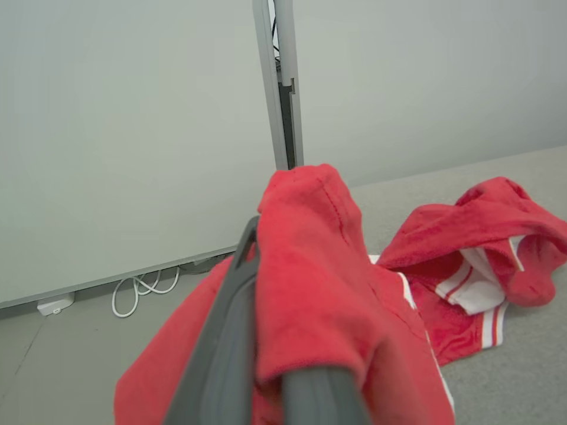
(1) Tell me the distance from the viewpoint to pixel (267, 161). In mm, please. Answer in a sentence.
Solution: From the lens, pixel (267, 161) is about 715 mm away.
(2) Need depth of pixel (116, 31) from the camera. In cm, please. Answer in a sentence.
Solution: Pixel (116, 31) lies at roughly 49.5 cm from the camera.
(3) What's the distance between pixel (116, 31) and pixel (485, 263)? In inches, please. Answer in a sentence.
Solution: The Euclidean distance from pixel (116, 31) to pixel (485, 263) measures 25.8 in.
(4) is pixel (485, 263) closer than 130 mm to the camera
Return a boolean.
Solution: False
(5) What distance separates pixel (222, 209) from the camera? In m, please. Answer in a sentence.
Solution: Pixel (222, 209) sits 0.757 m from the camera.
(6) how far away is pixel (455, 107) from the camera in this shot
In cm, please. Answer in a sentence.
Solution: The distance between the lens and pixel (455, 107) is 74.7 cm.
